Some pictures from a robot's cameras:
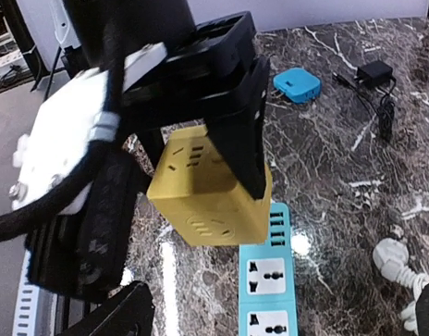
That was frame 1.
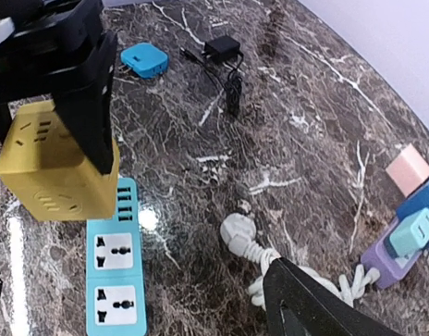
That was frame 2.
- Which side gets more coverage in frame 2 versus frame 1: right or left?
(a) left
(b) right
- b
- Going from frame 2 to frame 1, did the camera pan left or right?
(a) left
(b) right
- a
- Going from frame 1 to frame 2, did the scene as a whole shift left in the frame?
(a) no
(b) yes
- b
